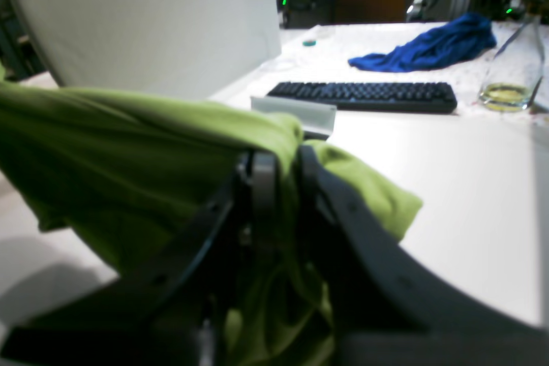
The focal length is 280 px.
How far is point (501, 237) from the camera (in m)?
0.34
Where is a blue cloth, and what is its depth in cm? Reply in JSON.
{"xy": [452, 43], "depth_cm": 80.4}
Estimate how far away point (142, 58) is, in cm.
64.2
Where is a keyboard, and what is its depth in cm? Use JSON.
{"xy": [384, 97], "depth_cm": 62.7}
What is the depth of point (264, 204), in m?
0.10
